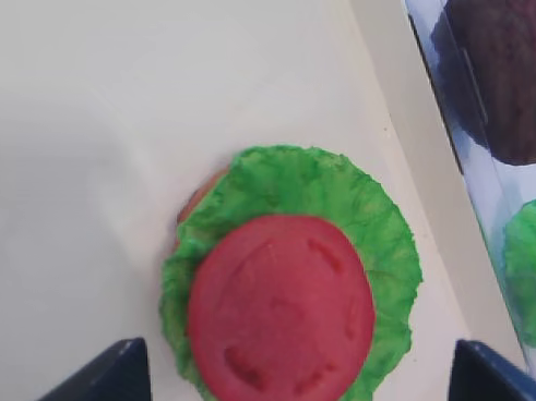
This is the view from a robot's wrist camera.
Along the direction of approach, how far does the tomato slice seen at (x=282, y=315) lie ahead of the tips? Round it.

The gripper's remaining advance to be level with the tomato slice seen at (x=282, y=315) is 5 centimetres.

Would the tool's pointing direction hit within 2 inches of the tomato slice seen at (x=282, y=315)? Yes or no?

Yes.

